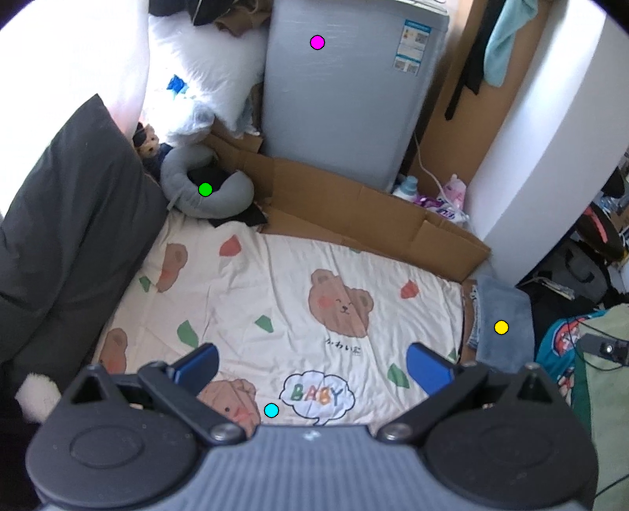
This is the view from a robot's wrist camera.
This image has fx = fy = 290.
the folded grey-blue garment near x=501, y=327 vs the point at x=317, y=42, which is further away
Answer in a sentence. The folded grey-blue garment near x=501, y=327 sits farther back.
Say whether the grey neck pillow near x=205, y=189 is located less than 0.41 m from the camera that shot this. no
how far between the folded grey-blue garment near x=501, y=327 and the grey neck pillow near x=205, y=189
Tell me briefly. Roughly 0.98 m.
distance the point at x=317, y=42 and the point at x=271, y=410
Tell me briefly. Roughly 0.94 m in a straight line.
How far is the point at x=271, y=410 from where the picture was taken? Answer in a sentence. The point at x=271, y=410 sits about 0.65 m away.
